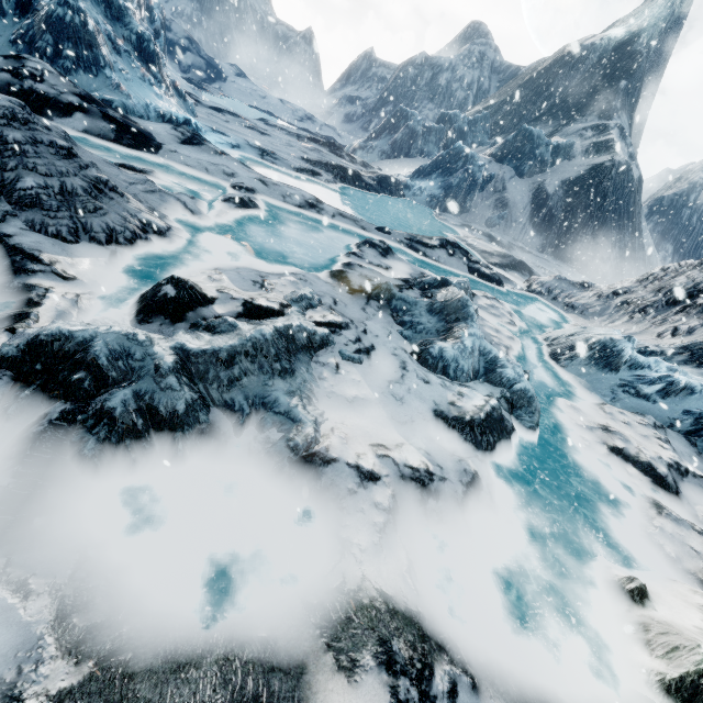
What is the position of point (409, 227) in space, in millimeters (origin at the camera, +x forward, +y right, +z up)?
(21766, 3571, 7652)

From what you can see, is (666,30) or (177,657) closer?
(177,657)

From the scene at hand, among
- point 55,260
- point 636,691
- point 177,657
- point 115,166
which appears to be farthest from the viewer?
point 115,166

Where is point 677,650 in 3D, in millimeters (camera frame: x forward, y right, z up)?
(3695, 3424, -3147)

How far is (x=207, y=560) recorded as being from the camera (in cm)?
326

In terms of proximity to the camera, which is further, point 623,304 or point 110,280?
point 623,304

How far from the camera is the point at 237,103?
51.6 m

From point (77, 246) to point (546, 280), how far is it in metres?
20.0

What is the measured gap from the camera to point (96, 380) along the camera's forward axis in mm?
3730

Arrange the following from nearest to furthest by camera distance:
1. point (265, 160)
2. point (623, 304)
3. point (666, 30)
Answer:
point (623, 304) < point (265, 160) < point (666, 30)

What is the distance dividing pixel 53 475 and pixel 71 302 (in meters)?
2.66

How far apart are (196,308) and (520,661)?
5890mm

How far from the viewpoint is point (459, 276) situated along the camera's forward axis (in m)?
15.6

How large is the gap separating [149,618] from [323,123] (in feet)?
245

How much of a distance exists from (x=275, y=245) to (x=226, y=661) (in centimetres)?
981

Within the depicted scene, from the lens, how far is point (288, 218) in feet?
42.7

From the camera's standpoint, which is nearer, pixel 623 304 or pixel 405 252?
pixel 405 252

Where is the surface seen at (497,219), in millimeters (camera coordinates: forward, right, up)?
(34594, 14324, 13027)

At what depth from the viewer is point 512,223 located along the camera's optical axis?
34531mm

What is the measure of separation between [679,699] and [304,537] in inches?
159

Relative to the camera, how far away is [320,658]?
8.86 feet

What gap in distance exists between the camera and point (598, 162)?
37.3 meters

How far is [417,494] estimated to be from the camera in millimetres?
4469
